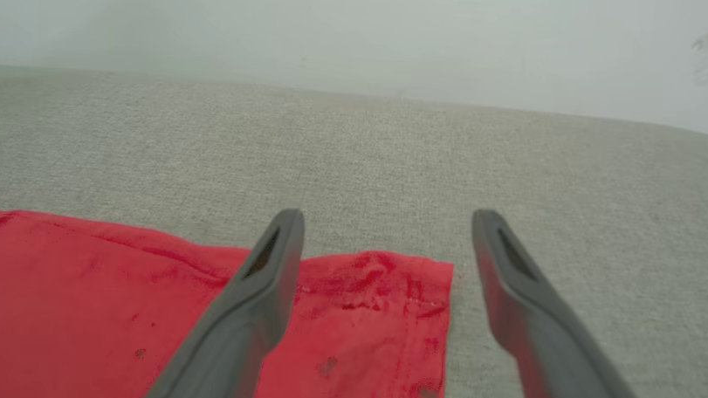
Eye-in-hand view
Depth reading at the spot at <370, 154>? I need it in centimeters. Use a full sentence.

Along the camera's viewing axis, the spot at <370, 154> is 28.0cm out.

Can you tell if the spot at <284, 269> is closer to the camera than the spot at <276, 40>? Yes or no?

Yes.

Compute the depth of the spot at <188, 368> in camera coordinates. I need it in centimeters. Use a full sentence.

The spot at <188, 368> lies at roughly 6.8cm from the camera.

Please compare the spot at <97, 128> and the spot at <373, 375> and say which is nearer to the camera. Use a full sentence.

In the depth comparison of the spot at <97, 128> and the spot at <373, 375>, the closer one is the spot at <373, 375>.

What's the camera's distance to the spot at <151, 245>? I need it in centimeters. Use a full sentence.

The spot at <151, 245> lies at roughly 20.8cm from the camera.

